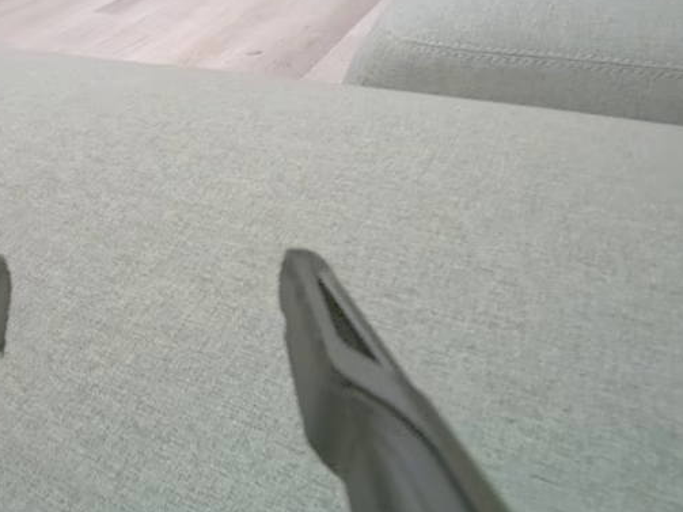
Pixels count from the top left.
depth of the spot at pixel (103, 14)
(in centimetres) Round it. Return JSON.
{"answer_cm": 176}
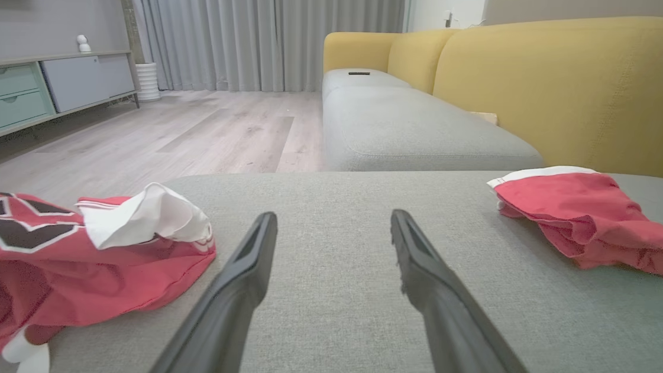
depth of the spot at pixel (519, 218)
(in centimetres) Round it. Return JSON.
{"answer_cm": 36}
